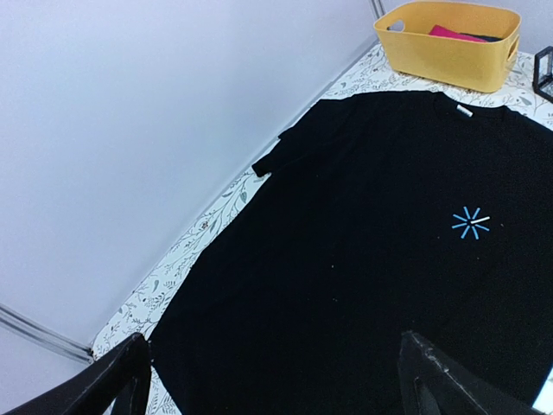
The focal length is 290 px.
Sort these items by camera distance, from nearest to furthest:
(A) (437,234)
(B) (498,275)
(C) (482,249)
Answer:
(B) (498,275) < (C) (482,249) < (A) (437,234)

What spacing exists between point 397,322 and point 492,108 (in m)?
0.406

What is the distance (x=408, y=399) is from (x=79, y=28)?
0.555 meters

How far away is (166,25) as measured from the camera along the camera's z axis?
1.389ft

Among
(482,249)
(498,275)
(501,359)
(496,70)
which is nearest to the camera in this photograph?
(501,359)

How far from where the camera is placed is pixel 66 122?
1.243ft

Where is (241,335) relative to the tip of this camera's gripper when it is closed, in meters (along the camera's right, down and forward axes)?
(-0.045, 0.128, 0.283)

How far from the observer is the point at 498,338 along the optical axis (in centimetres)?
22.9

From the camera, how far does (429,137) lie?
0.436 meters

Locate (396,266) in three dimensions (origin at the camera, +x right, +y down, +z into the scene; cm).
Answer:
(15.3, 7.9, 34.1)

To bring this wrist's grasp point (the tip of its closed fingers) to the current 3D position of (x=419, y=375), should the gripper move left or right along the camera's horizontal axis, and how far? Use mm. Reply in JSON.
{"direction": "right", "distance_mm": 47}

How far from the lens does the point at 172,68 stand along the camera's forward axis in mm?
461

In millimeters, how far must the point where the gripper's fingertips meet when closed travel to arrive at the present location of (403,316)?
265

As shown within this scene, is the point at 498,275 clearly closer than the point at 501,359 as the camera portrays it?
No

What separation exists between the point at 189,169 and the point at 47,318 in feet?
1.409

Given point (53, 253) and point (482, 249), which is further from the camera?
point (53, 253)

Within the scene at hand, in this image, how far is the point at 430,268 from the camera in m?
0.318

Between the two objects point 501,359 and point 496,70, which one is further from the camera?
point 496,70

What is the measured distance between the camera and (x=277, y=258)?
0.430 meters

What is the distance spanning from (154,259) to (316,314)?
1.196 feet

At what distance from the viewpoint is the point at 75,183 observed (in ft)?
1.378

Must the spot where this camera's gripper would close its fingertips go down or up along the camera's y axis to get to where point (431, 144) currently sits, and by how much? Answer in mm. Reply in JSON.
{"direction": "up", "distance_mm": 147}

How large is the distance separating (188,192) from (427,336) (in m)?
0.477

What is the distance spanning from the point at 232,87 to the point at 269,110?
10.3 centimetres

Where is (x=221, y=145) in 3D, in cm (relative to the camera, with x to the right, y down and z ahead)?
(-10.5, -11.6, 57.7)

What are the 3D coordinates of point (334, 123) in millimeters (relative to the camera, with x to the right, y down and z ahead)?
(122, -161, 568)

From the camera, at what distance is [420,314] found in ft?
0.955
